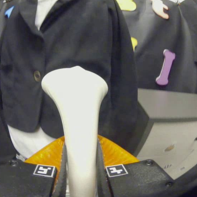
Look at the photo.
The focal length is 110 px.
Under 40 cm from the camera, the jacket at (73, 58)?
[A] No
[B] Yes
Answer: B
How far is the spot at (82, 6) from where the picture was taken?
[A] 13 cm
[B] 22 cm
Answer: B
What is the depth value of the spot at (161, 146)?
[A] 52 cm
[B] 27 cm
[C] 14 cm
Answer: B
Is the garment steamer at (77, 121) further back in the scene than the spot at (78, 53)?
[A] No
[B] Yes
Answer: A
